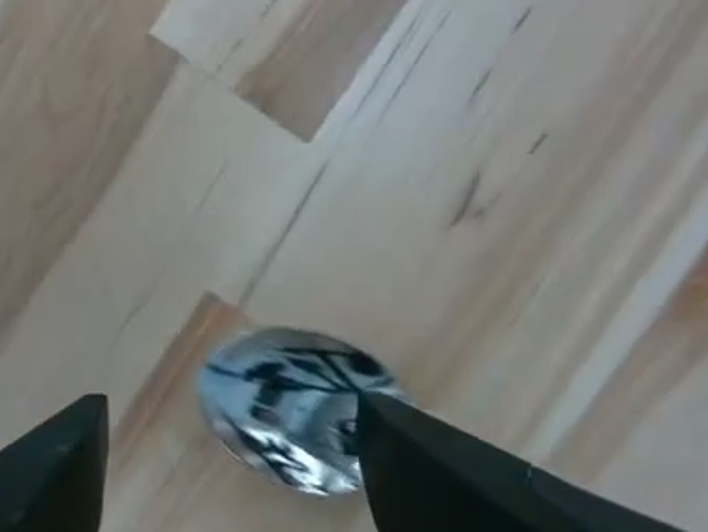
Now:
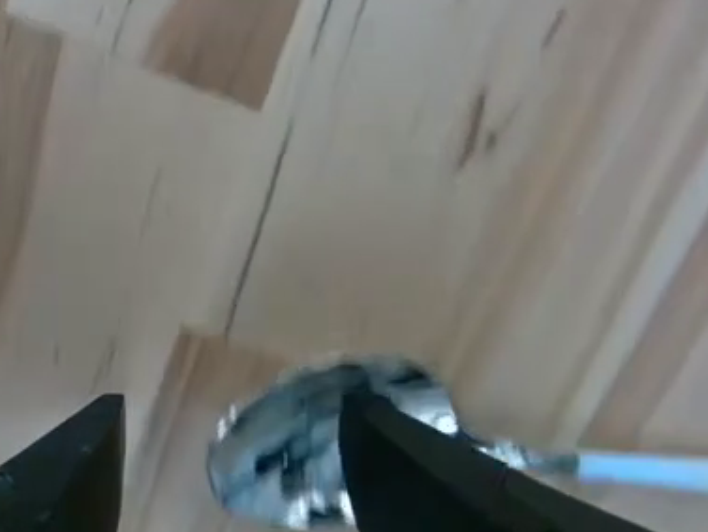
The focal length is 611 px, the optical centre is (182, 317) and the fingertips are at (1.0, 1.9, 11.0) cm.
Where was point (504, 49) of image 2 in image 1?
[498, 149]
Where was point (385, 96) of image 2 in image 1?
[403, 159]
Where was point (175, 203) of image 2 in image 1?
[226, 198]
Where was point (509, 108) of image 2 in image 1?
[495, 193]
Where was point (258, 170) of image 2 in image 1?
[295, 187]
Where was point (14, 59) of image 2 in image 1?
[144, 64]
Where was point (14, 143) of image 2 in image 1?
[125, 119]
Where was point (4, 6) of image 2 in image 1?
[150, 28]
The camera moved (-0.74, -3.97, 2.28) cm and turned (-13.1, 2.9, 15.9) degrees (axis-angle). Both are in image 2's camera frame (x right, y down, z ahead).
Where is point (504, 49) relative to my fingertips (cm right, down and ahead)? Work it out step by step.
In image 1: (498, 149)
Lens distortion: small
With the camera's turn undone = (498, 149) rotated by (13.1, -2.9, -15.9) degrees = (410, -94)
Disparity in y = -94 - 49 = -143 px
Pixels from centre = -94 - 317 = -411 px
Depth = (focal length × move down - pixels from centre × move ahead) / disparity = (611 × (-3.97) - (-411) × 2.28) / (-143) = (-2425.67 - (-937.08)) / (-143) = -1488.59 / (-143) = 10.4 cm
Right of the camera = (x - centre x) × depth / focal length = (504 - 182) × 10.4 / 611 = 5.5 cm
Down from the camera = (y - centre y) × depth / focal length = (49 - 317) × 10.4 / 611 = -4.6 cm
From the fingertips = (right, down, depth) - fingertips = (5.5, -4.6, 10.4) - (1.0, 1.9, 11.0) = (4.5, -6.5, -0.6) cm
Between the fingers? no
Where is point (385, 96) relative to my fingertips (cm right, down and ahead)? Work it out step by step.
In image 1: (403, 159)
Lens distortion: small
With the camera's turn undone = (403, 159) rotated by (13.1, -2.9, -15.9) degrees = (313, -54)
Disparity in y = -54 - 96 = -150 px
Pixels from centre = -54 - 317 = -371 px
Depth = (focal length × move down - pixels from centre × move ahead) / disparity = (611 × (-3.97) - (-371) × 2.28) / (-150) = (-2425.67 - (-845.88)) / (-150) = -1579.79 / (-150) = 10.5 cm
Right of the camera = (x - centre x) × depth / focal length = (385 - 182) × 10.5 / 611 = 3.5 cm
Down from the camera = (y - centre y) × depth / focal length = (96 - 317) × 10.5 / 611 = -3.8 cm
From the fingertips = (right, down, depth) - fingertips = (3.5, -3.8, 10.5) - (1.0, 1.9, 11.0) = (2.5, -5.7, -0.5) cm
Between the fingers? no
